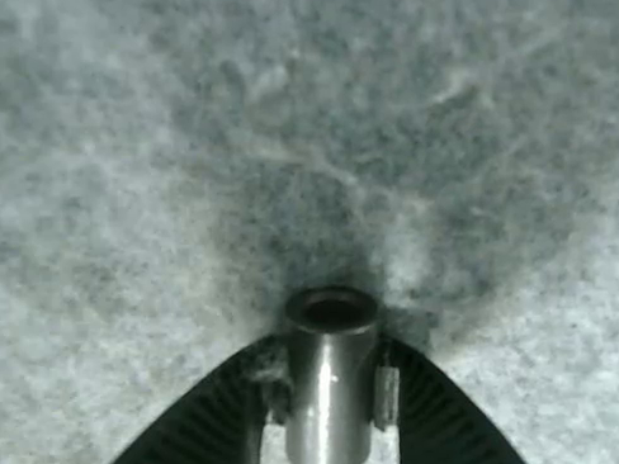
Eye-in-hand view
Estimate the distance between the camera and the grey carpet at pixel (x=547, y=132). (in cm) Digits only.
11.6
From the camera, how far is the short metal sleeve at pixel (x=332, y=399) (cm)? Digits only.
11.0
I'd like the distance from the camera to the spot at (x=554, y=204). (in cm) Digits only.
12.3
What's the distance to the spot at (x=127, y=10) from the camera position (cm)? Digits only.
11.6
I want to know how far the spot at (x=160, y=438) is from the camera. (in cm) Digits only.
9.6
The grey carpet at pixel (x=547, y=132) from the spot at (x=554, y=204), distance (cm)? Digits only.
1.7
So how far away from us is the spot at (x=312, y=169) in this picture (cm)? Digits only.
12.5
